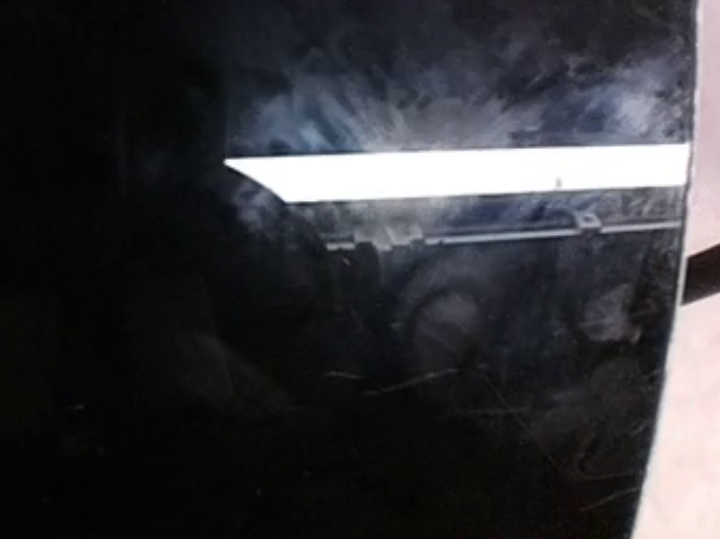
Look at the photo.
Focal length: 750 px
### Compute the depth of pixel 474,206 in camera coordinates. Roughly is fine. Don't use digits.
two inches

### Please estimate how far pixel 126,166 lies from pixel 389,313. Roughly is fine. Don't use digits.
one inch

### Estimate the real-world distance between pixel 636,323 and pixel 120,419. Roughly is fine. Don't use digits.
two inches

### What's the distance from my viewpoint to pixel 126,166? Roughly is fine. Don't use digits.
two inches

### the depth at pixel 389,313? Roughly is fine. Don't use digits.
two inches

